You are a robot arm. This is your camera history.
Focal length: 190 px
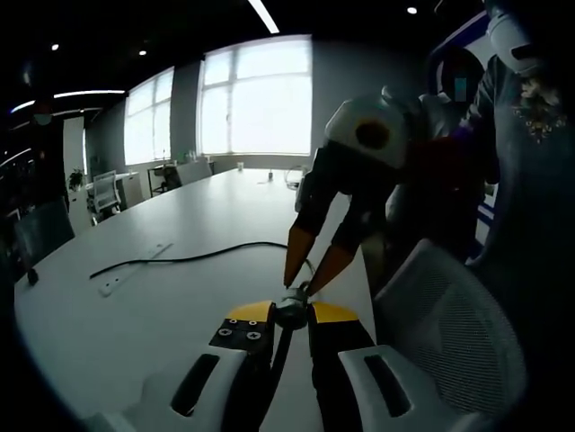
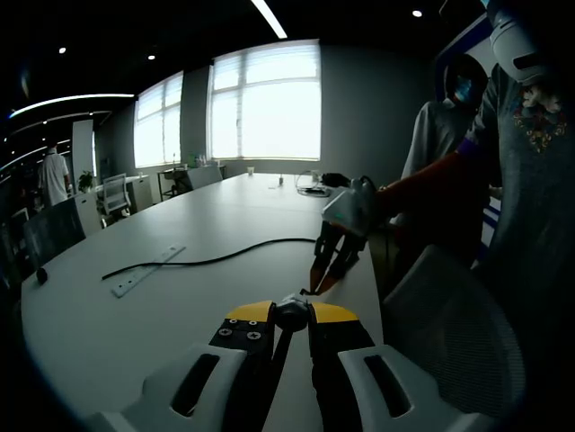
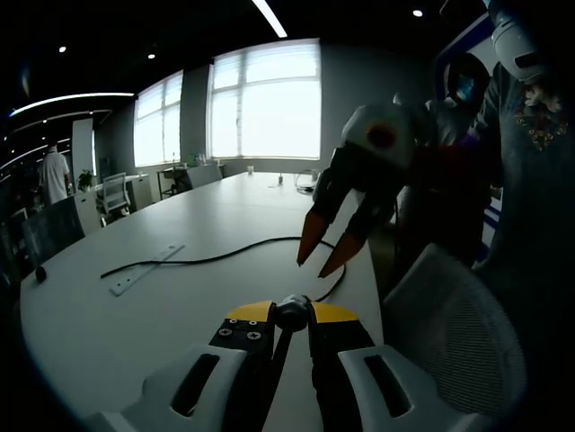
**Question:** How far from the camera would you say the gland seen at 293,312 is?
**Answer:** 0.10 meters

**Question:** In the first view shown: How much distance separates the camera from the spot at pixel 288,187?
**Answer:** 1.23 meters

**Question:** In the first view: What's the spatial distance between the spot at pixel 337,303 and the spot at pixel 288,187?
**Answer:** 0.97 meters

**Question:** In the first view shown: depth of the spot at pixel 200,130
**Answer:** 2.64 meters

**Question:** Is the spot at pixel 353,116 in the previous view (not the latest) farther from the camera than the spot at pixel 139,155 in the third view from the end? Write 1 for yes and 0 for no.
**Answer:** 0

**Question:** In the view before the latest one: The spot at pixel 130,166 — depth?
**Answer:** 3.66 meters

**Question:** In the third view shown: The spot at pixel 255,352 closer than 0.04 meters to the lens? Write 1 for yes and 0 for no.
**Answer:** 0

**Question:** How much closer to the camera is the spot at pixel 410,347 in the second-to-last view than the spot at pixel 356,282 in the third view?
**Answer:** 0.19 meters

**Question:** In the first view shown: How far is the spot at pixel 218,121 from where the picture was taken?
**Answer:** 2.52 meters

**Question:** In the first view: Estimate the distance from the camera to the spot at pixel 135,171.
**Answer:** 3.27 meters

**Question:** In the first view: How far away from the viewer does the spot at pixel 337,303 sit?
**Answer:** 0.34 meters

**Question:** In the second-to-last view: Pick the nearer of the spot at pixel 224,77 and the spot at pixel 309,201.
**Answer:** The spot at pixel 309,201

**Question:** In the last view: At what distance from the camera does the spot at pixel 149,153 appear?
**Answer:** 3.35 meters

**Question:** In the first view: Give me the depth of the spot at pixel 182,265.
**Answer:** 0.43 meters

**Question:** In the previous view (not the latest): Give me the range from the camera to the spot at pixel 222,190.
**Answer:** 1.32 meters

